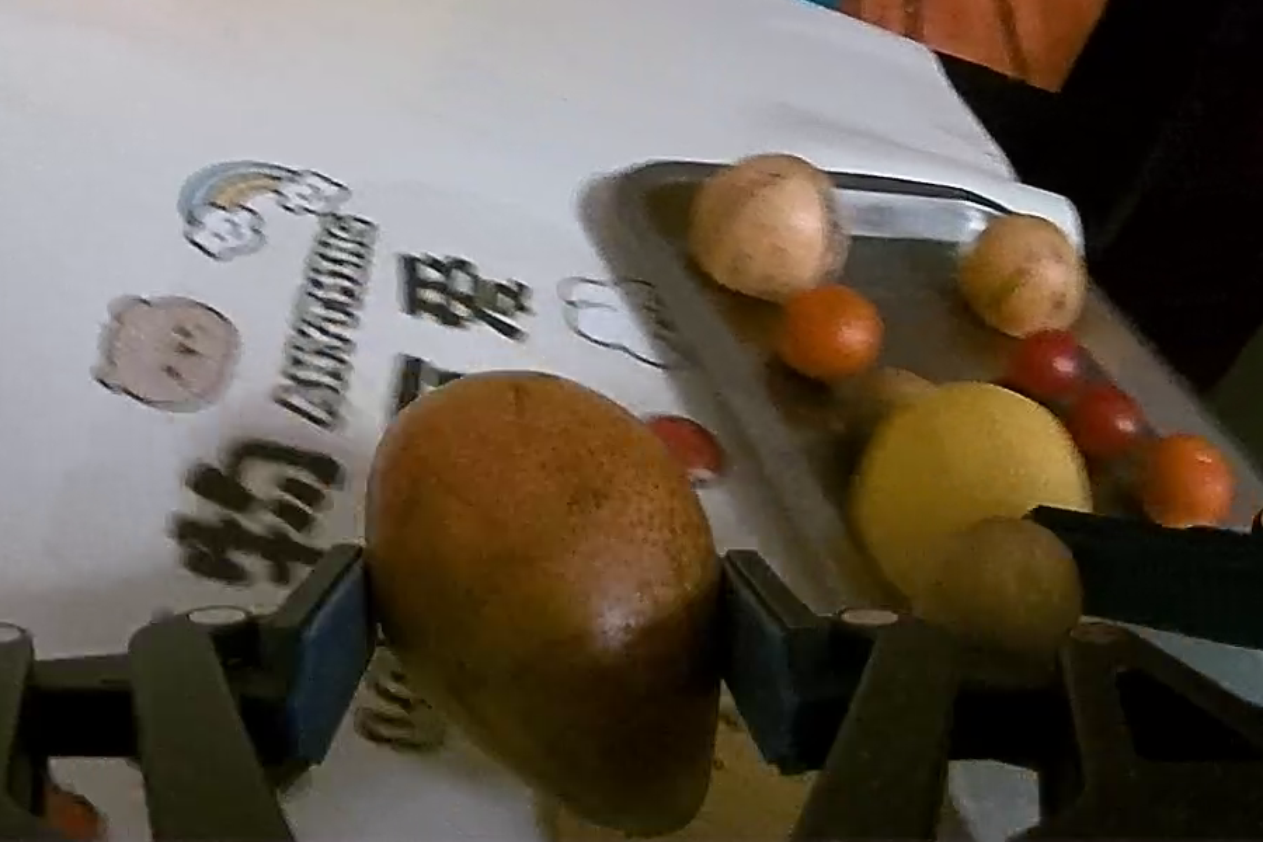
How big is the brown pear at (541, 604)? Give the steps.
True size ≈ 5.8 cm
Endpoints: (539, 788), (544, 375)
Apparent size = √((544 − 539)² + (788 − 375)²) = 413 px
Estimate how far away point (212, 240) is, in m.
0.273
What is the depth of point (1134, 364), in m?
0.349
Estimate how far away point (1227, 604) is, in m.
0.135
